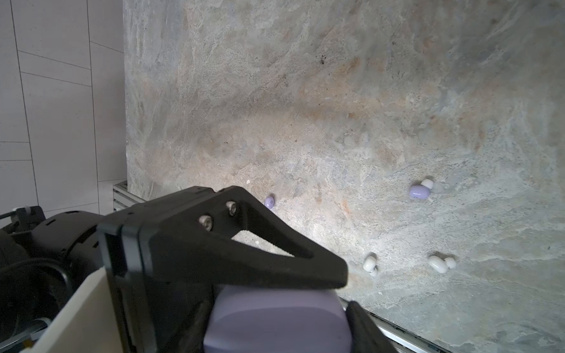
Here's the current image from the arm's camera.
1. Guess how far the lilac earbud at (419, 190) is from the lens. Use mm.
266 mm
2. In this picture, how far from the camera is the charging case at (276, 329) in mm?
76 mm
3. For this image, is the camera closer to the spot at (194, 102) or not, when compared with the spot at (486, 238)? (yes/no)
no
4. What's the range from the camera to the spot at (319, 310) in mm?
79 mm
5. which is nearer, the spot at (272, 153) or the spot at (413, 133)
the spot at (413, 133)
